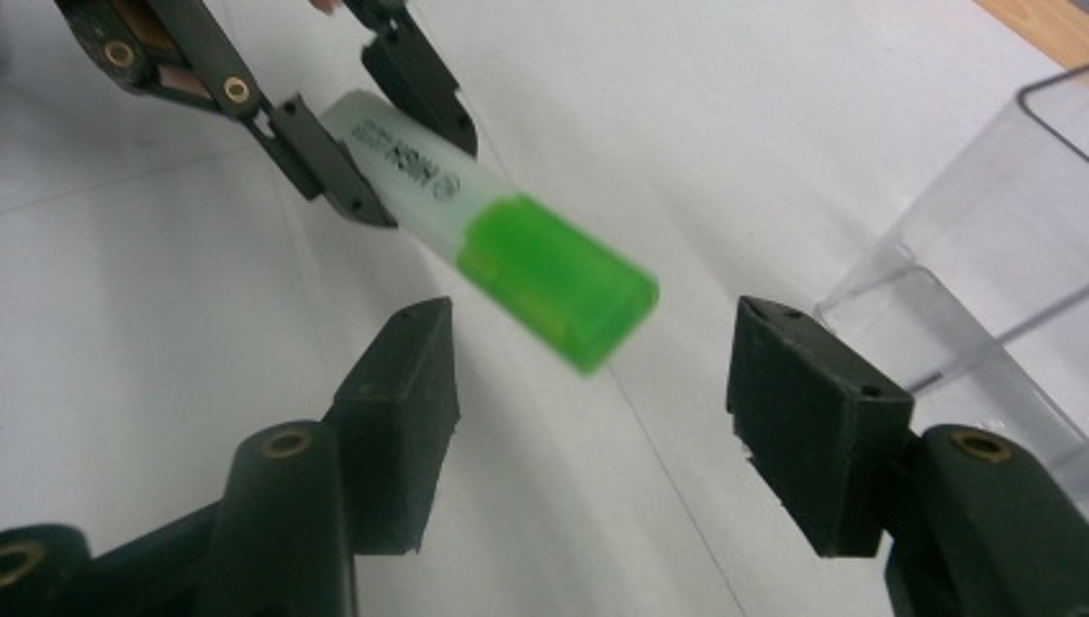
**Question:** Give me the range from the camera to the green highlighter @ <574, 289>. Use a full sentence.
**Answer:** Measured from the camera, the green highlighter @ <574, 289> is 117mm away.

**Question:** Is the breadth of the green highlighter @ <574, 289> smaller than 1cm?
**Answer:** No.

